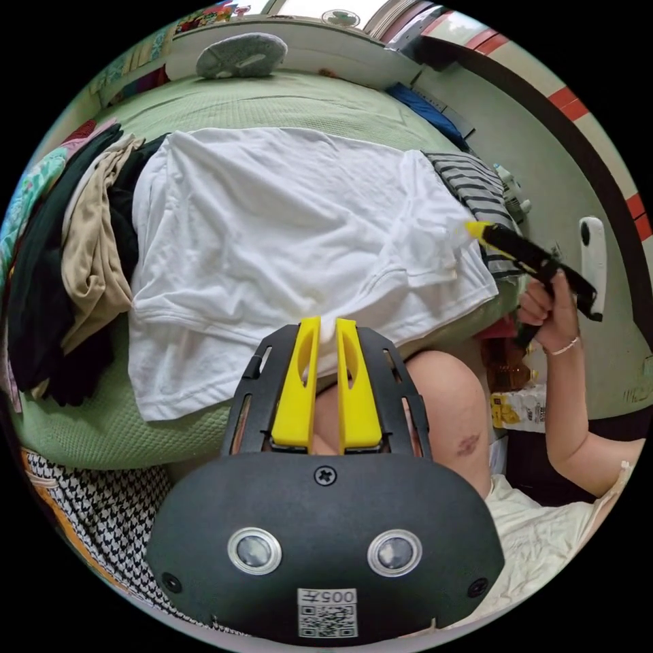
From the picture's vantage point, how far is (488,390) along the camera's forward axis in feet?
3.297

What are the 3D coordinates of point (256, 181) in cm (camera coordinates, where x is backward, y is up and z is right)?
(-16.6, 16.9, -8.3)

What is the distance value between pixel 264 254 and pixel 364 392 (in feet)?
0.536

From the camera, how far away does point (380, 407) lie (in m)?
0.072

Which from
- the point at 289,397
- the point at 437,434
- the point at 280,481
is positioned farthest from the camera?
the point at 437,434

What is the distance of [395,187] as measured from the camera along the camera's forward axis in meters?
0.271

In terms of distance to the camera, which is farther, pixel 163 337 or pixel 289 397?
pixel 163 337

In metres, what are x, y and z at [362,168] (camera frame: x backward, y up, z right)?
(-0.259, 0.285, 0.058)

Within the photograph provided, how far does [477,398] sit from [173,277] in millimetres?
383

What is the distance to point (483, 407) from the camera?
0.636 feet

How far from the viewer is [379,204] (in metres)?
0.252

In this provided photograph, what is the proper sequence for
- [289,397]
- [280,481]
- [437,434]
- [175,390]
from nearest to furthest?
[280,481]
[289,397]
[175,390]
[437,434]

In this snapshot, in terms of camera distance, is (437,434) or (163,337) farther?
(437,434)

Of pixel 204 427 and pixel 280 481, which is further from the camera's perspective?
pixel 204 427

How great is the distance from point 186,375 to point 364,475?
0.185 m

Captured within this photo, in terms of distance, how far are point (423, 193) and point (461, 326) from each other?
0.877 feet

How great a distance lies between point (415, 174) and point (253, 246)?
384 millimetres

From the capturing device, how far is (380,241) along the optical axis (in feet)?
0.762

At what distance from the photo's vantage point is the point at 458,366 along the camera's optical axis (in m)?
0.220

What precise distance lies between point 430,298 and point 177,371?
0.319 metres

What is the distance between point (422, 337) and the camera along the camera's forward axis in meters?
0.234

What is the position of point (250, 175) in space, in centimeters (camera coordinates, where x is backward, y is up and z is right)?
(-16.2, 17.7, -8.9)

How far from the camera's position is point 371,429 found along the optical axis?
0.066m
